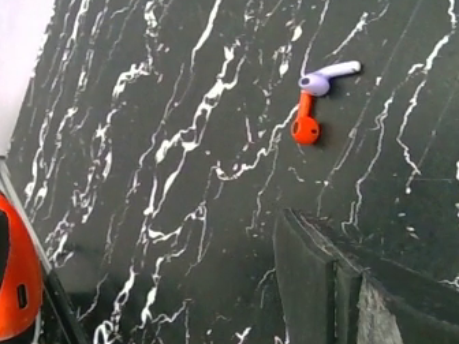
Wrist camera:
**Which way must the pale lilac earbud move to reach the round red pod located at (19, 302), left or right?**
left

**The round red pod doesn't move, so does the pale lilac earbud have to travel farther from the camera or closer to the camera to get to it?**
closer

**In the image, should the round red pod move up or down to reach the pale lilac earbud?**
up

